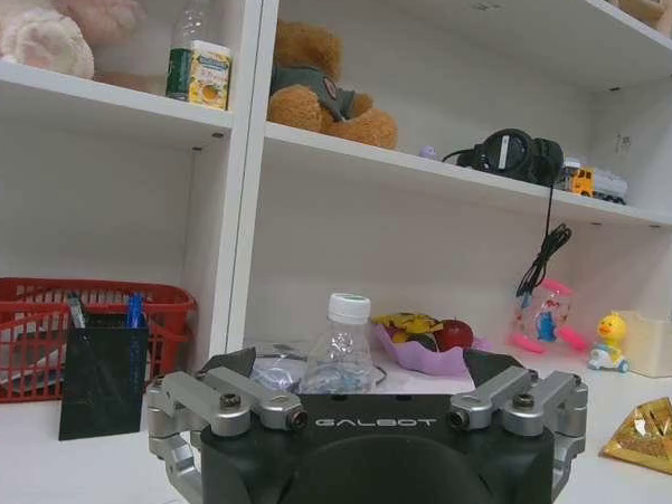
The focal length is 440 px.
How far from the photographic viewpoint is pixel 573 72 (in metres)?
1.025

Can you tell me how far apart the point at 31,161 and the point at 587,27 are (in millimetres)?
969

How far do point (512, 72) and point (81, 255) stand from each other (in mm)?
956

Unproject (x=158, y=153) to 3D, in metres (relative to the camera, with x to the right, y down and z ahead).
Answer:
(-0.273, -0.151, 0.673)

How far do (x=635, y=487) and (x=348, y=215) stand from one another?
57.8 centimetres

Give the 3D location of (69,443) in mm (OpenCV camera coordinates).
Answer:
(-252, 181, 412)

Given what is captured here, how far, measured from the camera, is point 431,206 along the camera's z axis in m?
0.923

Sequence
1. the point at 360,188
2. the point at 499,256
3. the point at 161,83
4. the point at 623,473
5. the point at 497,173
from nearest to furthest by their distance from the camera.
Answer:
1. the point at 623,473
2. the point at 161,83
3. the point at 497,173
4. the point at 360,188
5. the point at 499,256

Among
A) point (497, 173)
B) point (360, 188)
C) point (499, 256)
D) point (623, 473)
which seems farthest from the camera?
point (499, 256)

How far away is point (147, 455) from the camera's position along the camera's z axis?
0.403 meters

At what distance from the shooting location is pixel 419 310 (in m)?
0.938

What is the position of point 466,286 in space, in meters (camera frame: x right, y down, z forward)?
(0.298, 0.079, 0.993)

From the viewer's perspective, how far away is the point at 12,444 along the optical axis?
399 mm

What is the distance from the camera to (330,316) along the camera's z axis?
0.339 metres

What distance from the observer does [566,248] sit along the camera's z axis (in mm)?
1151

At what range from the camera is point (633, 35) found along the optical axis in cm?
82.9

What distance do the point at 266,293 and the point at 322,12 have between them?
508mm

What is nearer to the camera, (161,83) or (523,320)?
(161,83)

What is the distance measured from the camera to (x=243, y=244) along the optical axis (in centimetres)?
50.4

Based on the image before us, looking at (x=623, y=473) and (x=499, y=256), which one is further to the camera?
(x=499, y=256)

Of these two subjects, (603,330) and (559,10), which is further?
(603,330)

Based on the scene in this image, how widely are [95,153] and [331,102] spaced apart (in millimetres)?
353

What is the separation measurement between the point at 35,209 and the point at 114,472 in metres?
0.411
